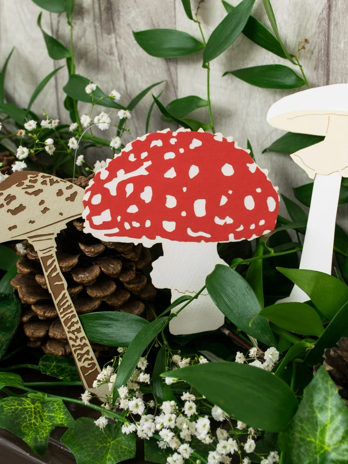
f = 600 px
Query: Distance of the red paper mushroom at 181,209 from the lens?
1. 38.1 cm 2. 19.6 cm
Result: 1
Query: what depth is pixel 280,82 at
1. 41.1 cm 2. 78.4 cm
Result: 1
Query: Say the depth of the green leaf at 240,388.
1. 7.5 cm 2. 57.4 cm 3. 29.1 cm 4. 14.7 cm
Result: 3
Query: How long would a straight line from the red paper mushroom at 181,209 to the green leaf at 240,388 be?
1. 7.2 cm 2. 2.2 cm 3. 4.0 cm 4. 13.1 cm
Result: 4
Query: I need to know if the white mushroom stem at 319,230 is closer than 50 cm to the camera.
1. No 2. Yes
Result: 2
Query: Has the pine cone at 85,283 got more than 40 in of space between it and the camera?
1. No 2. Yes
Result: 1
